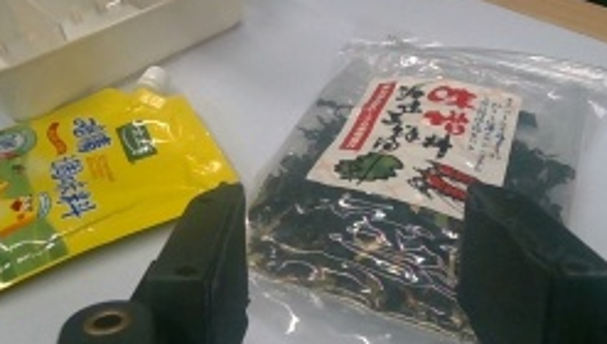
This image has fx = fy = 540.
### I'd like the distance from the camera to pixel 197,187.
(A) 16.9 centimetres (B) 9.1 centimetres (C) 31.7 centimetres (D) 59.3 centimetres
C

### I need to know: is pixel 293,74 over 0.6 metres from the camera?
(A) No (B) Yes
A

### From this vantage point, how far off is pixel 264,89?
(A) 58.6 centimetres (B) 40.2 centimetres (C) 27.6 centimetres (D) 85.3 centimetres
B

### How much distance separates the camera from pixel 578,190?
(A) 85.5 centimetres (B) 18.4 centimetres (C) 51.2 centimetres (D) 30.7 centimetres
D

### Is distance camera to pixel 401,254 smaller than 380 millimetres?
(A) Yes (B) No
A

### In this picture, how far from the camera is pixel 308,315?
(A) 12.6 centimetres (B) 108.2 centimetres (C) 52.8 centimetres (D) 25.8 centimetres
D

